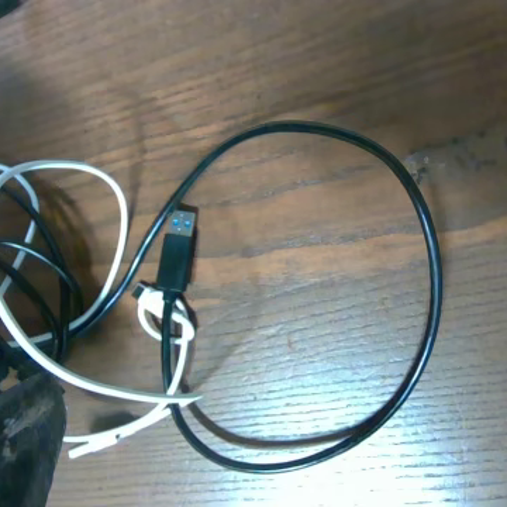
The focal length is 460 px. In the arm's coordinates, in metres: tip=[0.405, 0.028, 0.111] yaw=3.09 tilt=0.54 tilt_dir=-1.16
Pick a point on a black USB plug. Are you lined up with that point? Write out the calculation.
Black USB plug: at (176, 261)
Going straight down, the gripper lands at: (350, 340)
Error right in the image ≈ -0.085 m
Error up in the image ≈ 0.036 m
Image right, in the arm's axes = (cos(yaw), sin(yaw)) = (cos(3.09), sin(3.09)) = (-0.999, 0.052)
Image up, in the arm's axes = (-sin(yaw), cos(yaw)) = (-0.052, -0.999)
Move = error right × image right + error up × image up = -0.085 × (-0.999, 0.052) + 0.036 × (-0.052, -0.999) = (0.083, -0.040) m
Target = tip + move = (0.405, 0.028) + (0.083, -0.040) = (0.488, -0.012) m
Distance to move = √(0.083² + (-0.040)²) = 0.092 m
Lined up (within 0.02 m)? 0.092 ≥ 0.02, so no
